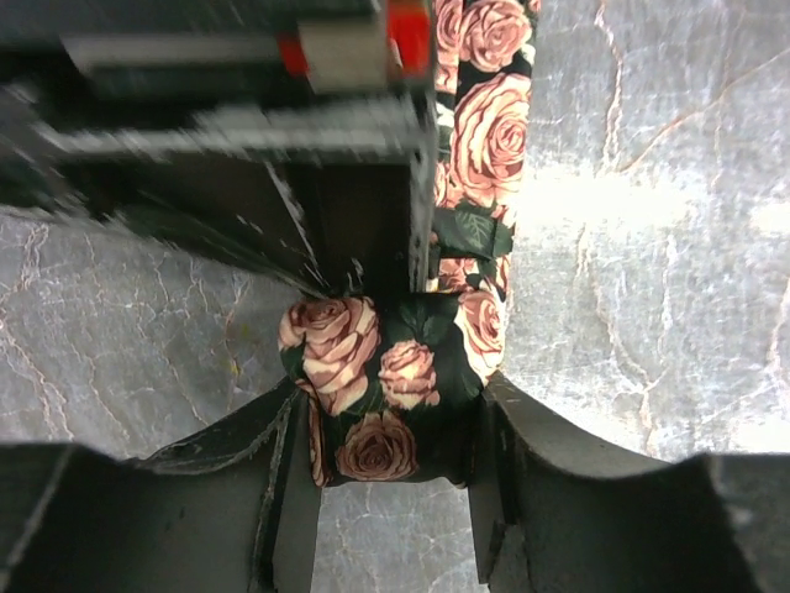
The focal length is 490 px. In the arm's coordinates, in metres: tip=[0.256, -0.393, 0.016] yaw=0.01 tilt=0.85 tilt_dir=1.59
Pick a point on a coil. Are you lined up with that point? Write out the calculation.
Coil: pixel (384, 400)
Where the gripper would land if lowered straight down: (396, 358)
Error right in the image: about -0.002 m
Error up in the image: about -0.003 m
Image right, in the arm's axes = (cos(yaw), sin(yaw)) = (cos(0.01), sin(0.01)) = (1.000, 0.010)
Image up, in the arm's axes = (-sin(yaw), cos(yaw)) = (-0.010, 1.000)
Move = error right * image right + error up * image up = -0.002 * (1.000, 0.010) + (-0.003) * (-0.010, 1.000) = (-0.002, -0.003) m
Goal = tip + move = (0.256, -0.393) + (-0.002, -0.003) = (0.254, -0.396) m
Length of the move = sqrt((-0.002)^2 + (-0.003)^2) = 0.004 m
Lined up (within 0.02 m)? 0.004 < 0.02, so yes
